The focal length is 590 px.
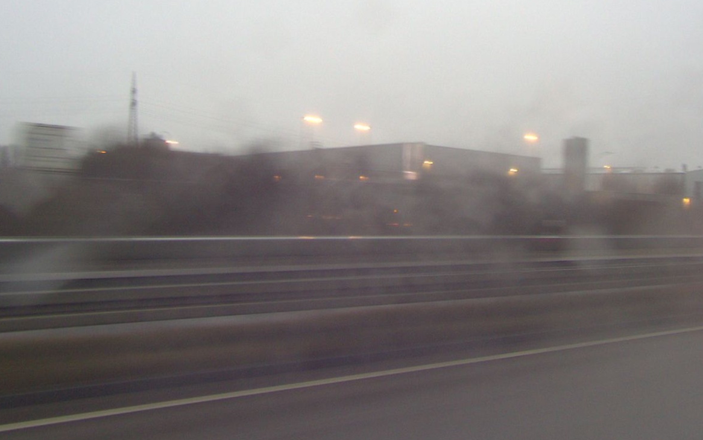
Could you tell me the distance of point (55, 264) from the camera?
5323 millimetres

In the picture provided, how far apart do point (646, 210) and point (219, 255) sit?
32313 mm

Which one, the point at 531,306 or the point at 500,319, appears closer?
the point at 500,319

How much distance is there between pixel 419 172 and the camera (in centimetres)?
2763

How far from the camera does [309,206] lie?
22.9 metres

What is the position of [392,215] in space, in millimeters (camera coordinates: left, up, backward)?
(-1687, 157, -24318)

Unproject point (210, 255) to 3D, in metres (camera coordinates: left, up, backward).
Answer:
(1.42, -0.34, -5.94)

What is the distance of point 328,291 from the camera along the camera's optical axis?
6.39 m

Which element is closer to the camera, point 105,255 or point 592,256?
point 105,255

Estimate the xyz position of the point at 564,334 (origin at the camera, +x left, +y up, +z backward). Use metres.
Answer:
(-2.54, -1.31, -7.11)

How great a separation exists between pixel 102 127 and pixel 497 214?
80.7 feet

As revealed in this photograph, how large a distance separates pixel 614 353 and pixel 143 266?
483 centimetres

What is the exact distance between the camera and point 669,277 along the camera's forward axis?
385 inches

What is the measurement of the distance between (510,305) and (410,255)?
1841 mm

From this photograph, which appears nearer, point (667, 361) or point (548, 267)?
point (667, 361)

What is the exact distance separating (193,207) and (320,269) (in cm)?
1548

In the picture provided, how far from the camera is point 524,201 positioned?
27873mm

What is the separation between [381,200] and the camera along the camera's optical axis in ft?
79.2

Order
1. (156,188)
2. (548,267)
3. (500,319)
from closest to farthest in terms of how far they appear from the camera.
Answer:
(500,319), (548,267), (156,188)

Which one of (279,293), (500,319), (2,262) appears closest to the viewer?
(2,262)

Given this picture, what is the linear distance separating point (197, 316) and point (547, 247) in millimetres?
4888

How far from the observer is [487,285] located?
7536mm

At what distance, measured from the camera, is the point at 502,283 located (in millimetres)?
7745
